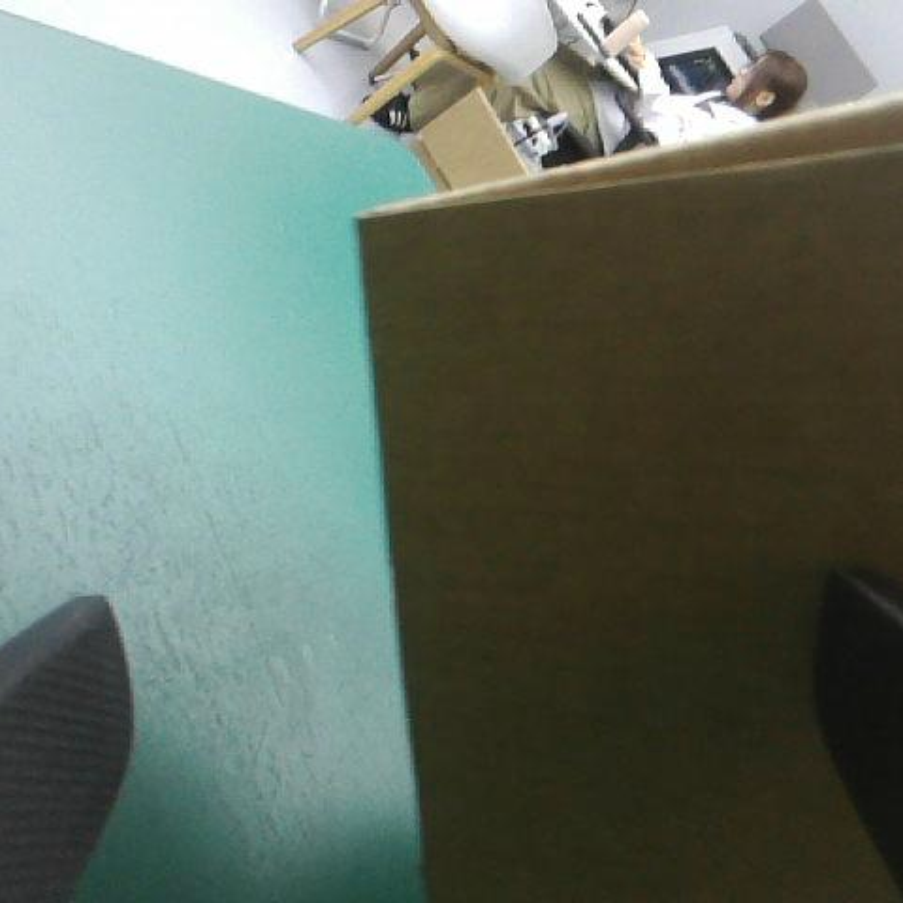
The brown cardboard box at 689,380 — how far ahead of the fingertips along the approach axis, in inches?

Roughly 0.3 inches ahead of the tips.

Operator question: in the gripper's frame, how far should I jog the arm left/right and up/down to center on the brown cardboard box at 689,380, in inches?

Move 1.1 inches to the right and 1.3 inches up.

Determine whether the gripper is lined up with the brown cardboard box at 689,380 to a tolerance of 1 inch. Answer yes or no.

no

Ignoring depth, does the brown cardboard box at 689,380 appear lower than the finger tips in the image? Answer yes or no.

No.

